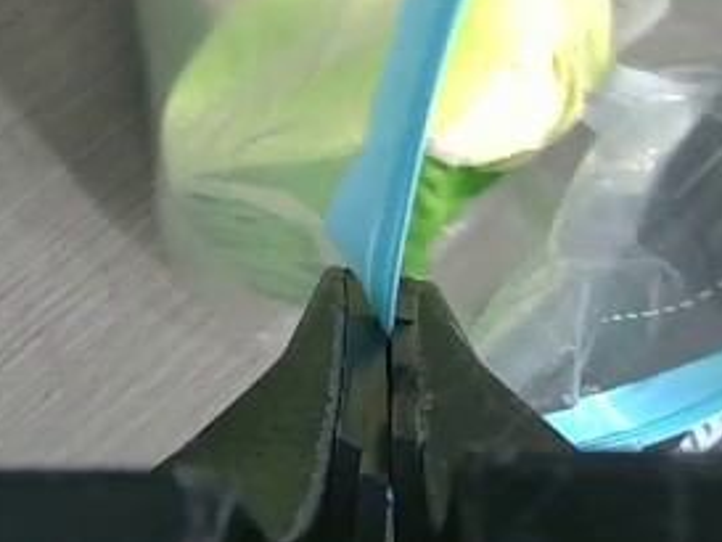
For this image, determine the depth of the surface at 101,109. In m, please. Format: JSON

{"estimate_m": 0.350}

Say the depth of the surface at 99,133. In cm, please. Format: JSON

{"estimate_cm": 35.2}

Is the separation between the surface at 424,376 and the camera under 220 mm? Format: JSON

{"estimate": true}

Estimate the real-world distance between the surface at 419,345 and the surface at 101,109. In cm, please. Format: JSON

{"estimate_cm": 26.1}

